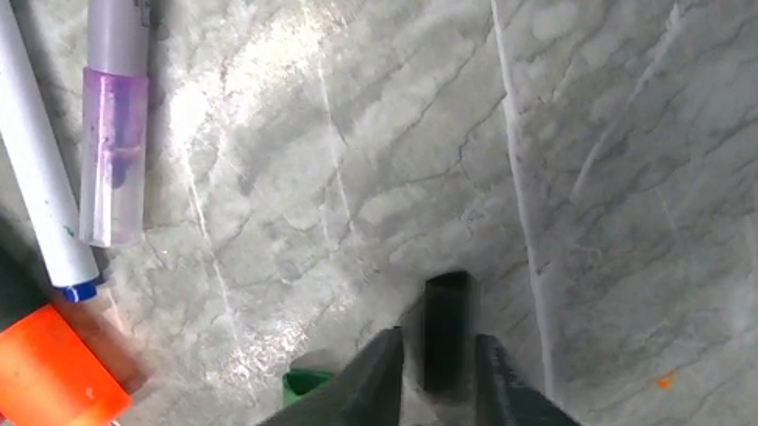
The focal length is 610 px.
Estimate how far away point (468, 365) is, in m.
0.158
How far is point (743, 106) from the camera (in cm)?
13.7
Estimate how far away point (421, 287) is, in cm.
15.3
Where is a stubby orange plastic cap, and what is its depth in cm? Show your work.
Location: (35, 370)
Endpoints: (6, 416), (86, 348)
Size in the image = √((86 − 6)² + (416 − 348)²) = 105 px
Actual size ≈ 2.5 cm
Distance = focal length × actual size / size in the image = 610 × 2.5 / 105 = 14.5 cm
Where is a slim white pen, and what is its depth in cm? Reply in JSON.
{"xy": [0, 55], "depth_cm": 12.6}
